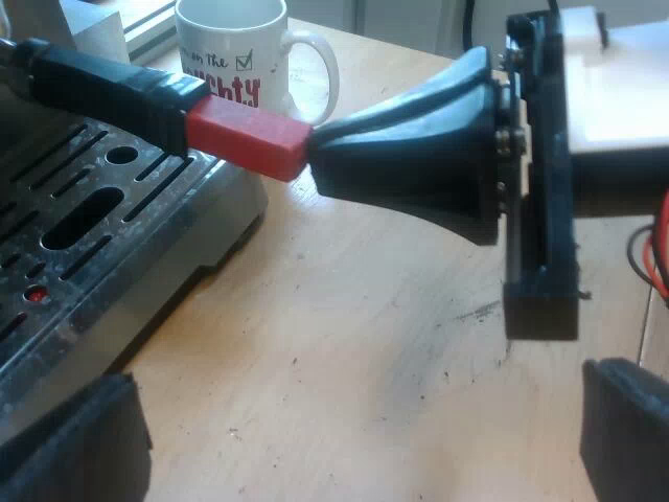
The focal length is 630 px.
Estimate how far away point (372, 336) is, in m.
0.37
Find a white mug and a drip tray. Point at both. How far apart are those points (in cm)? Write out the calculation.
White mug: at (235, 42), depth ≈ 43.9 cm
Drip tray: at (110, 220), depth ≈ 34.6 cm
Offset in the image plane ≈ 14.0 cm
Depth offset = 43.9 − 34.6 = 9.3 cm
Straight-line distance = √(offset in the image plane² + depth offset²) = √(14.0² + 9.3²) = 16.8 cm
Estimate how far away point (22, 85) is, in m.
0.27
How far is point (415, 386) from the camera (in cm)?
34.6
